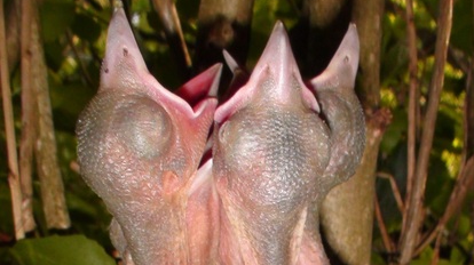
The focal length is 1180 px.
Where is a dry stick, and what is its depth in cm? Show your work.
Pixel: (47, 138)
Edge pixels: (33, 8), (56, 227)
Size in pixels = √((56 − 33)² + (227 − 8)²) = 220 px
Physical size ≈ 7.7 cm
Depth = focal length × physical size / size in pixels = 1180 × 7.7 / 220 = 41.3 cm
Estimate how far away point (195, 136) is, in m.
0.295
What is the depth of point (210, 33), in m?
0.364
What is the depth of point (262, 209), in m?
0.288
